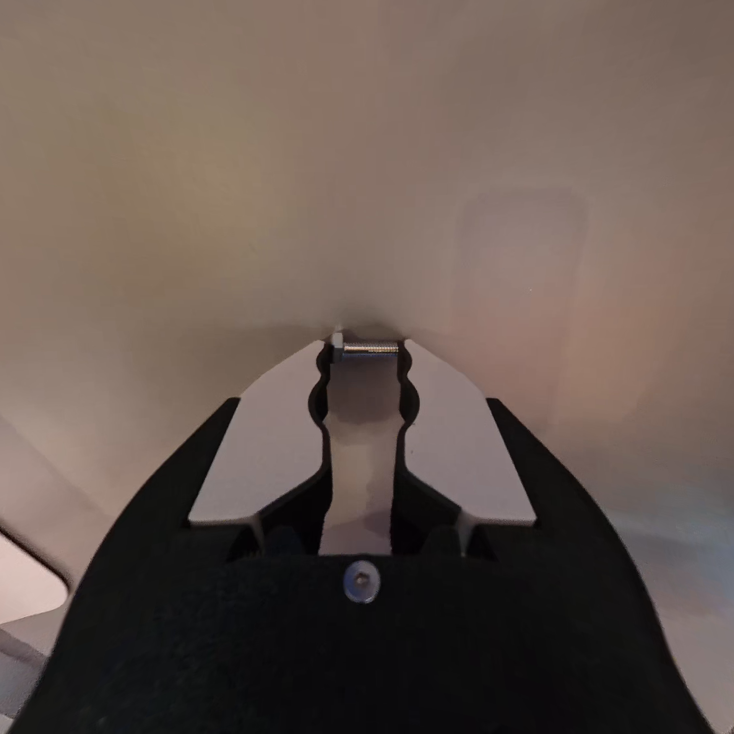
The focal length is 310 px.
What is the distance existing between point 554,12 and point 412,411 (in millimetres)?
135

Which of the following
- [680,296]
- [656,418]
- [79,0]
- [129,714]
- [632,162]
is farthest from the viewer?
[656,418]

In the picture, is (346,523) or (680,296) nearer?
(680,296)

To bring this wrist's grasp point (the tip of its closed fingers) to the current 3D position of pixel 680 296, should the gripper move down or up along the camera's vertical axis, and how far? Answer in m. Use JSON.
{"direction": "up", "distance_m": 0.022}

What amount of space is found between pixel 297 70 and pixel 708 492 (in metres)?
0.310

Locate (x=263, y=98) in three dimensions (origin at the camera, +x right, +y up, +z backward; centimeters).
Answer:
(-3.5, 9.2, -10.6)

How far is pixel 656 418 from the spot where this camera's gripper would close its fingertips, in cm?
16.5

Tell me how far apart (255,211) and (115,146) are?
5.1 centimetres

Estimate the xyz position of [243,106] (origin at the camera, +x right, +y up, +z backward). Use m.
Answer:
(-0.043, 0.090, -0.107)

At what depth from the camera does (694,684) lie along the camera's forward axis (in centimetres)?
30.9

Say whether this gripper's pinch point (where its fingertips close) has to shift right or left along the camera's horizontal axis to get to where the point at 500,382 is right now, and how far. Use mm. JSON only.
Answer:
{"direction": "right", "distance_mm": 69}

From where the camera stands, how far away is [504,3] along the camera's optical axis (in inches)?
3.82

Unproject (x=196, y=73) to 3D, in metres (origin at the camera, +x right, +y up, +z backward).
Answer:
(-0.057, 0.098, -0.103)

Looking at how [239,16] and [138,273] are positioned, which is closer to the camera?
[239,16]

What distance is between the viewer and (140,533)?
0.059 metres

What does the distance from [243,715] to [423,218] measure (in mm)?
138

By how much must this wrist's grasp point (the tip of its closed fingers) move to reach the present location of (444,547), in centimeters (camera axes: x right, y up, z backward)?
(1.5, -4.3, 8.7)

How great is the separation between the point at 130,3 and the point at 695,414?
29.6cm

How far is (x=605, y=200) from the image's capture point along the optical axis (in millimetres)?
122

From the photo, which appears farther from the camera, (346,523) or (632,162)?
(346,523)

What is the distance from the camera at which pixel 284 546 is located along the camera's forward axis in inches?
2.23

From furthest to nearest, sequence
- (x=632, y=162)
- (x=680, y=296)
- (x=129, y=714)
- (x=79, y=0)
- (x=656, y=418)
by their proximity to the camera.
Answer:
(x=656, y=418), (x=680, y=296), (x=632, y=162), (x=79, y=0), (x=129, y=714)

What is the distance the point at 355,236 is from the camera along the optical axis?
4.94 inches

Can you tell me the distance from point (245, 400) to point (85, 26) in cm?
12.9

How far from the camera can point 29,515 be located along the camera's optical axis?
18.8cm

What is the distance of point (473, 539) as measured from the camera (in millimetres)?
63

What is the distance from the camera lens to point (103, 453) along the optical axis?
0.555 feet
